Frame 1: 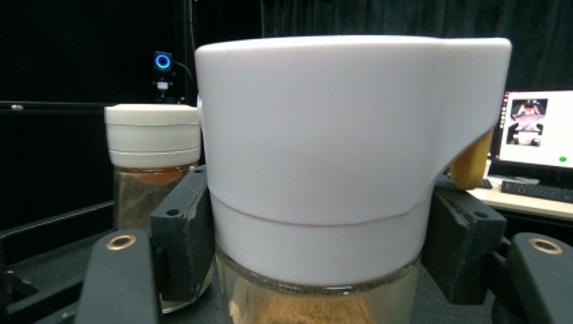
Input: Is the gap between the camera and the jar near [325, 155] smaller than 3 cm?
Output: nope
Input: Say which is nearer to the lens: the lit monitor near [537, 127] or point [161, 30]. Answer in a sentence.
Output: Looking at the lit monitor near [537, 127] and point [161, 30], what sits nearer the lens is point [161, 30].
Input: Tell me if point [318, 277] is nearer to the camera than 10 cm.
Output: yep
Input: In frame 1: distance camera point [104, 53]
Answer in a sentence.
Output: In camera coordinates, point [104, 53] has a depth of 96.8 cm.
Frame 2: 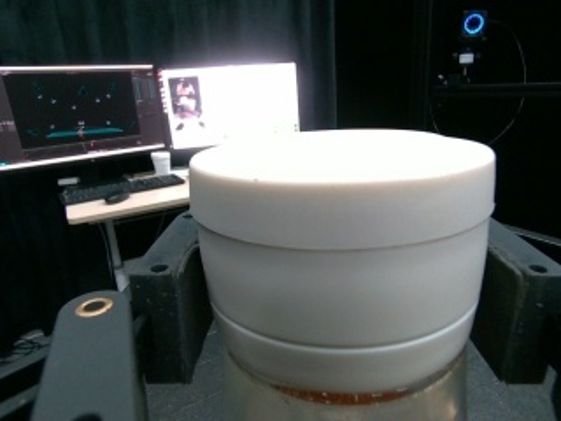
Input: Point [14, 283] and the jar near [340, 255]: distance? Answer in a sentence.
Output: The Euclidean distance from point [14, 283] to the jar near [340, 255] measures 197.8 cm.
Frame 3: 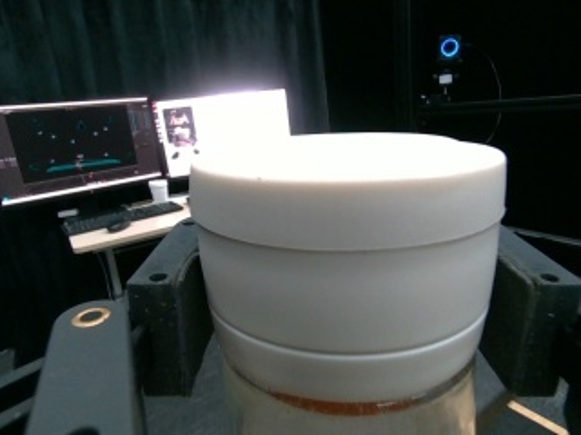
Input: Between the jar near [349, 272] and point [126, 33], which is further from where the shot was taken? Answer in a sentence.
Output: Of point [126, 33] and the jar near [349, 272], the one sitting further away is point [126, 33].
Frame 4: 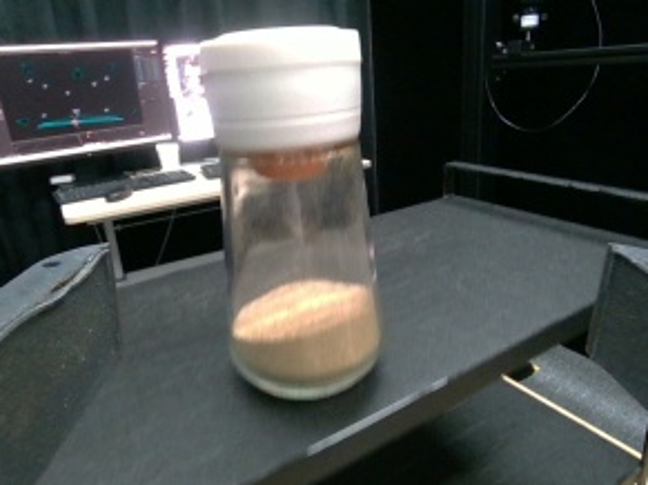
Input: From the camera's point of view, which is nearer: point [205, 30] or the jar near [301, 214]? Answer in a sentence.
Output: Comparing how far point [205, 30] and the jar near [301, 214] are from the camera, the nearer is the jar near [301, 214].
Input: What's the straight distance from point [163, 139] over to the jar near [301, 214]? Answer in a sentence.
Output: Between point [163, 139] and the jar near [301, 214], the distance is 173.1 cm.
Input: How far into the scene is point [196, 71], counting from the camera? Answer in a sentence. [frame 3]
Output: Measured from the camera, point [196, 71] is 181.9 cm away.
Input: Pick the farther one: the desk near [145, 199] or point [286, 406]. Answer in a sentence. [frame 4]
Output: Of the pair the desk near [145, 199] and point [286, 406], the one farther out is the desk near [145, 199].
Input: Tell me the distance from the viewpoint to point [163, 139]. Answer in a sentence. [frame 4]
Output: Measured from the camera, point [163, 139] is 175.2 cm away.
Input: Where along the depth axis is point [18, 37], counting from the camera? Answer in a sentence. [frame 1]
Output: Point [18, 37] lies at roughly 76.9 cm from the camera.
